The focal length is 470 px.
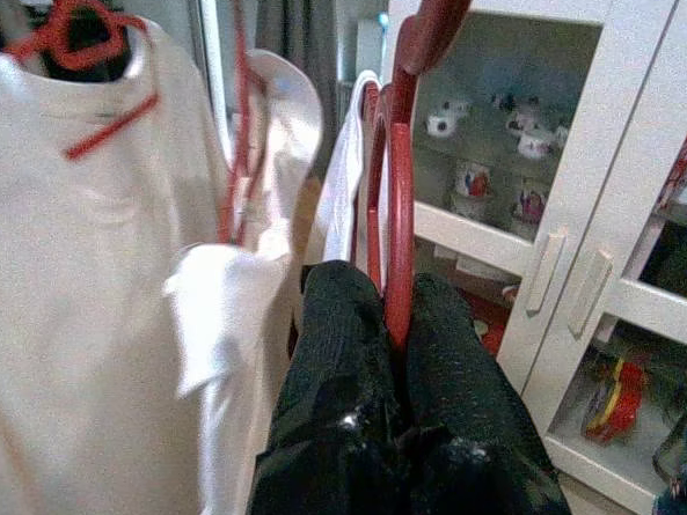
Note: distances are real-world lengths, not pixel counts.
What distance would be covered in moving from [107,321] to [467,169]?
0.664m

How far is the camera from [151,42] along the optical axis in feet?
1.241

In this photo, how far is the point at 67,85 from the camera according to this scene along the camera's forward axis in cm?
31.3

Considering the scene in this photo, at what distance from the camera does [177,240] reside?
0.435 metres

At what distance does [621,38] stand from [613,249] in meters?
0.271

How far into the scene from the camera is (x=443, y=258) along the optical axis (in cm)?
91.5

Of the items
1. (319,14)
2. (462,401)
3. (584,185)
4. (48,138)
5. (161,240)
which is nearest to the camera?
(462,401)

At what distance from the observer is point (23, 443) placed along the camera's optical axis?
1.006 feet

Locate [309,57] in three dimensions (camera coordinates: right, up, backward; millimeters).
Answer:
(-84, 491, -1146)

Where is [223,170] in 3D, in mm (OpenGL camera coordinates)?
(-123, 88, -479)

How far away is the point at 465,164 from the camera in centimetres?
83.7

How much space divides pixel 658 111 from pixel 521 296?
33.3 centimetres

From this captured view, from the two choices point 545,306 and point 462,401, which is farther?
point 545,306

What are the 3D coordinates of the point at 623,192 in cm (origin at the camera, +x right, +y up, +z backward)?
(36.4, 8.4, -61.0)

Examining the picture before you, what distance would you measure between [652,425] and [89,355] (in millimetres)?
999

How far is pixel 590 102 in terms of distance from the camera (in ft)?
1.918

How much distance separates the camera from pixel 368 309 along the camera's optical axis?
75 mm

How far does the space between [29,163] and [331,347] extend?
31.2 centimetres

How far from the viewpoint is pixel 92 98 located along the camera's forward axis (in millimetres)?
332

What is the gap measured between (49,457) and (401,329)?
34.9cm

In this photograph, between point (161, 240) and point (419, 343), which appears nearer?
point (419, 343)

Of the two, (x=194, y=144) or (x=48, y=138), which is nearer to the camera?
(x=48, y=138)

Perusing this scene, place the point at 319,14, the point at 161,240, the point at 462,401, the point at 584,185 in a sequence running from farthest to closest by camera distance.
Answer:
the point at 319,14 → the point at 584,185 → the point at 161,240 → the point at 462,401
